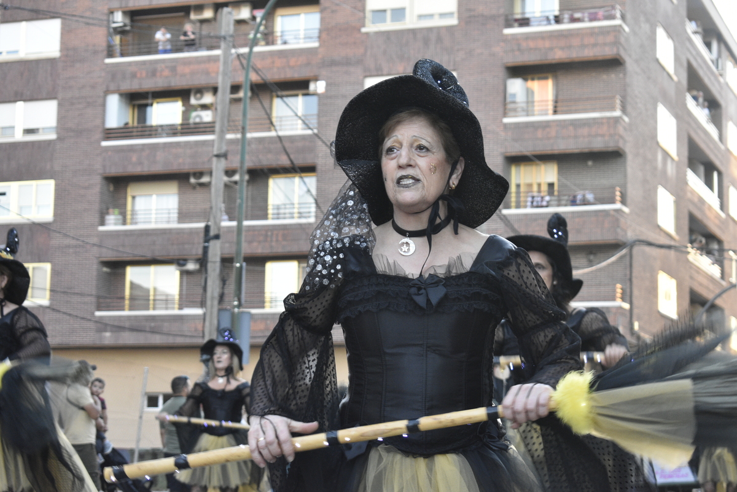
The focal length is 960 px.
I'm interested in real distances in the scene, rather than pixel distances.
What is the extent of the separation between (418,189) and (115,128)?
103 ft

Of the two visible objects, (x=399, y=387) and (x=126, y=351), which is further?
(x=126, y=351)

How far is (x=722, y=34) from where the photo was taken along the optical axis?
43656mm

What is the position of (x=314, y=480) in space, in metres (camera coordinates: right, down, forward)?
(-0.22, 0.95, 3.92)

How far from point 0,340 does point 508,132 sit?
2517 cm

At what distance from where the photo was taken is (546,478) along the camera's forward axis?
3818mm

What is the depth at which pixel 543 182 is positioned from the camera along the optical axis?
30.8 metres

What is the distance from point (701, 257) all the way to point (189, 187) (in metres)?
21.1

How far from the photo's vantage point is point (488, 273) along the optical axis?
396 cm

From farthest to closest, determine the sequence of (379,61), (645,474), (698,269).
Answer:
(698,269) > (379,61) > (645,474)

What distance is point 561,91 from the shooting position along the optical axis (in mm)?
30844

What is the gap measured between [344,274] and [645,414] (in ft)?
4.50

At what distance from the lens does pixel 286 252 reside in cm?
3164

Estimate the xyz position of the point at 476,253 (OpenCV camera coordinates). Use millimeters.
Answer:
(462, 34, 4102)

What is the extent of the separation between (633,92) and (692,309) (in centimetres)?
2891

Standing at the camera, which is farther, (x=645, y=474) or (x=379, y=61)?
(x=379, y=61)

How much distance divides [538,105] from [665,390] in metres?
28.2

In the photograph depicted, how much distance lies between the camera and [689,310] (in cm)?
385

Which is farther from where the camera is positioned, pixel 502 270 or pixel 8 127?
pixel 8 127

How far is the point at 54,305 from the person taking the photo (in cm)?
3334

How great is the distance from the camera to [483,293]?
3.95 metres

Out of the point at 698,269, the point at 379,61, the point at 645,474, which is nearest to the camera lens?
the point at 645,474

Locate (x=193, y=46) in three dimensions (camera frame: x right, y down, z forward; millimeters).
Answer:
(-6105, -6928, 33531)
